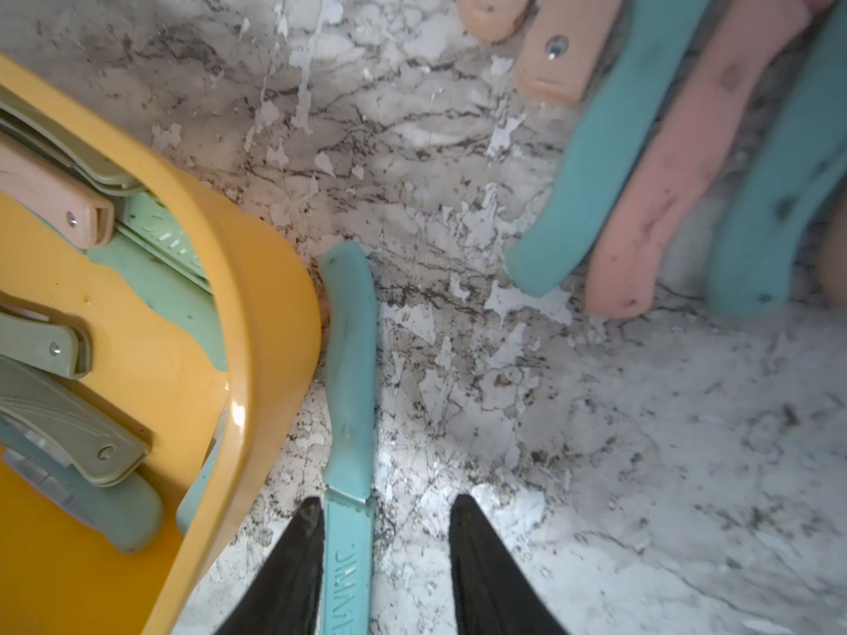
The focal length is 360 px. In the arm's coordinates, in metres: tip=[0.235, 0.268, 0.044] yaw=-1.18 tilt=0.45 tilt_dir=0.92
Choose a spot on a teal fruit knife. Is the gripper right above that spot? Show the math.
Teal fruit knife: at (345, 274)
Spot straight below the gripper: (404, 455)
Error right in the image ≈ -0.019 m
Error up in the image ≈ 0.062 m
Image right, in the arm's axes = (cos(yaw), sin(yaw)) = (cos(-1.18), sin(-1.18)) = (0.381, -0.925)
Image up, in the arm's axes = (-sin(yaw), cos(yaw)) = (0.925, 0.381)
Move = error right × image right + error up × image up = -0.019 × (0.381, -0.925) + 0.062 × (0.925, 0.381) = (0.050, 0.041) m
Target = tip + move = (0.235, 0.268) + (0.050, 0.041) = (0.285, 0.309) m
Distance to move = √(0.050² + 0.041²) = 0.065 m
Lined up (within 0.02 m)? 0.065 ≥ 0.02, so no
